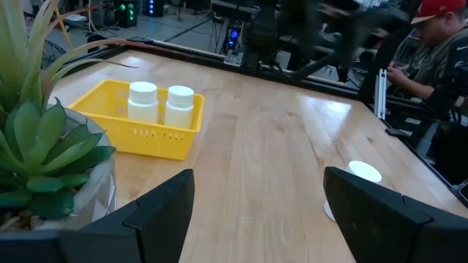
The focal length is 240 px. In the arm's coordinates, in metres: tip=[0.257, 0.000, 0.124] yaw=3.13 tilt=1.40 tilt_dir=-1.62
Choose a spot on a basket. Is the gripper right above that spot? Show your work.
Basket: pixel (161, 104)
Going straight down, the gripper lands: below the image
Error right in the image ≈ -0.107 m
Error up in the image ≈ 0.244 m
Image right, in the arm's axes = (cos(yaw), sin(yaw)) = (cos(3.13), sin(3.13)) = (-1.000, 0.012)
Image up, in the arm's axes = (-sin(yaw), cos(yaw)) = (-0.012, -1.000)
Move = error right · image right + error up · image up = -0.107 · (-1.000, 0.012) + 0.244 · (-0.012, -1.000) = (0.104, -0.245) m
Target = tip + move = (0.257, 0.000) + (0.104, -0.245) = (0.361, -0.245) m
Length of the move = √(0.104² + (-0.245)²) = 0.266 m
Lined up (within 0.02 m)? 0.266 ≥ 0.02, so no
